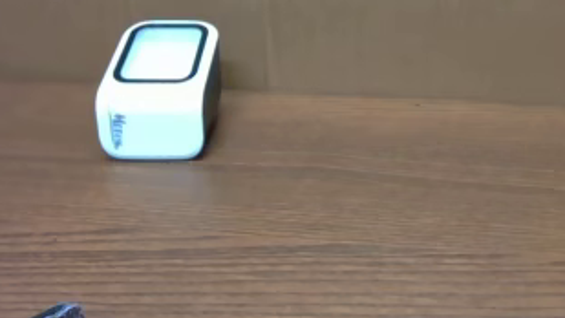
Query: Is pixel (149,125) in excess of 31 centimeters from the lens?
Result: yep
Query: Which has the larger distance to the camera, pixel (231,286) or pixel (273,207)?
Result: Of pixel (231,286) and pixel (273,207), the more distant from the viewpoint is pixel (273,207).
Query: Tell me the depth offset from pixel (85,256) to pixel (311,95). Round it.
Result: Taking pixel (85,256) as the reference, pixel (311,95) is farther away by 22 centimeters.
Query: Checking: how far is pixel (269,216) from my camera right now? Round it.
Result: The range from the camera to pixel (269,216) is 45 centimeters.
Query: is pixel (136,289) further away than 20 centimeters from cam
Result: yep
